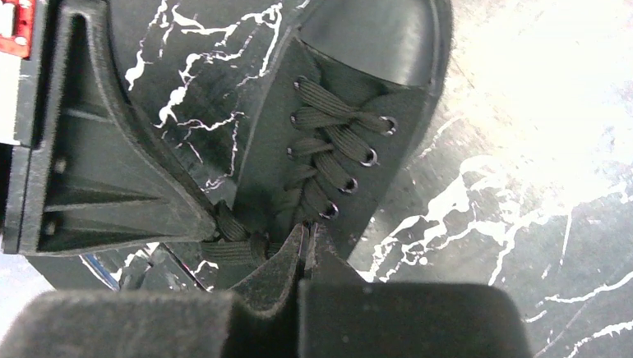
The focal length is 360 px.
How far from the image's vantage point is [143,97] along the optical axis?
0.246 metres

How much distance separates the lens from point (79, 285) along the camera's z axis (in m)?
0.305

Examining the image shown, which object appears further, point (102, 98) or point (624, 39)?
point (624, 39)

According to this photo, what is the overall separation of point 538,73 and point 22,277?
42.8 cm

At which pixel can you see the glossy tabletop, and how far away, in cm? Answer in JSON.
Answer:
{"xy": [571, 79], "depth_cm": 17.7}

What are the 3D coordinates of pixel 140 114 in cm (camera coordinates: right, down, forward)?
(-8.0, -2.9, 16.4)

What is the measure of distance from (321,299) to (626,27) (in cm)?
21.5

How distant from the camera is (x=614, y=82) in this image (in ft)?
0.566

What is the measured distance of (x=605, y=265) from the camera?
192 mm

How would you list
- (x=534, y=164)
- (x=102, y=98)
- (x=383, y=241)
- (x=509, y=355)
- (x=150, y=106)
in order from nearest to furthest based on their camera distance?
(x=509, y=355) → (x=102, y=98) → (x=534, y=164) → (x=383, y=241) → (x=150, y=106)

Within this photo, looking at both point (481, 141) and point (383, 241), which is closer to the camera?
point (481, 141)

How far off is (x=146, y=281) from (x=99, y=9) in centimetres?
22.8

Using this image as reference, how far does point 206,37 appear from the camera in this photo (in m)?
0.224

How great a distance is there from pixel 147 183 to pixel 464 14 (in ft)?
0.580

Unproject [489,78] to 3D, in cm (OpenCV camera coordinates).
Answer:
(9.2, -5.4, 18.7)

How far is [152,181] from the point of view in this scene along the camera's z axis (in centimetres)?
16.2

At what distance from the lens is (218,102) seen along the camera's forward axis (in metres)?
0.232

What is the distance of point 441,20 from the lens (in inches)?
6.04
